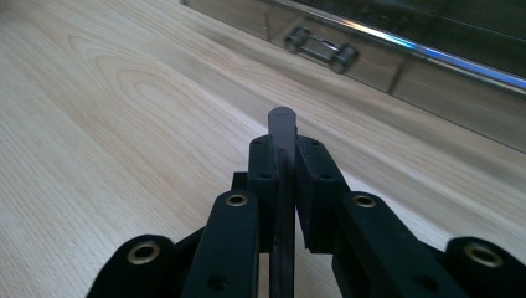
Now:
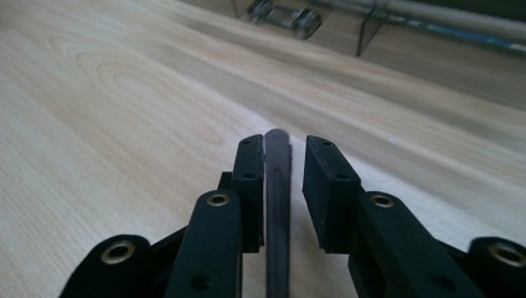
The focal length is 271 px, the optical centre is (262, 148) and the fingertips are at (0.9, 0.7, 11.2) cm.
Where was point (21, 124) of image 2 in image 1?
[37, 125]
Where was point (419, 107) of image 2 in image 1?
[440, 144]
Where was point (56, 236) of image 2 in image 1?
[73, 248]
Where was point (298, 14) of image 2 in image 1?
[336, 48]
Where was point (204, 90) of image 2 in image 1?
[227, 106]
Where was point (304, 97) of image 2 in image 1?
[327, 124]
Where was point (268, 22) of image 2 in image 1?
[305, 53]
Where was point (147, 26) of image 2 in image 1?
[168, 34]
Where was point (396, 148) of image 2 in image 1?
[418, 184]
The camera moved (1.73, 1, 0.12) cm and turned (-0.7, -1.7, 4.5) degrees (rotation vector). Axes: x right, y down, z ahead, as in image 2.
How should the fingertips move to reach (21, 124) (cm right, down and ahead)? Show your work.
Match in image 1: (37, 125)
Lens distortion: small
With the camera's turn undone = (37, 125) rotated by (0.7, 1.7, -4.5) degrees = (49, 139)
Parallax in x = 49 − 21 = 28 px
Pixels from centre = 49 − 262 = -213 px
Depth = (focal length × move right − pixels from centre × move ahead) / parallax = (271 × 1.73 − (-213) × 0.12) / 28 = (468.83 − (-25.56)) / 28 = 494.39 / 28 = 17.7 cm
Right of the camera ≈ -15.9 cm
Down from the camera ≈ -1.6 cm
Offset = (right, down, depth) − fingertips = (-15.9, -1.6, 17.7) − (0.9, 0.7, 11.2) = (-16.8, -2.3, 6.5) cm
Would the fingertips close on that exact spot? no
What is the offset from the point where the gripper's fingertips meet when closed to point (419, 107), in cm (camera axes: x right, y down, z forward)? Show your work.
Match in image 1: (440, 144)
Lens distortion: small
With the camera's turn undone = (440, 144) rotated by (0.7, 1.7, -4.5) degrees = (451, 126)
Parallax in x = 451 − 419 = 32 px
Pixels from centre = 451 − 262 = 189 px
Depth = (focal length × move right − pixels from centre × move ahead) / parallax = (271 × 1.73 − 189 × 0.12) / 32 = (468.83 − 22.68) / 32 = 446.15 / 32 = 13.9 cm
Right of the camera = (x − centre x) × depth / focal length = (419 − 262) × 13.9 / 271 = 8.1 cm
Down from the camera = (y − centre y) × depth / focal length = (107 − 148) × 13.9 / 271 = -2.1 cm
Offset = (right, down, depth) − fingertips = (8.1, -2.1, 13.9) − (0.9, 0.7, 11.2) = (7.2, -2.8, 2.7) cm
Would the fingertips close on that exact spot? no
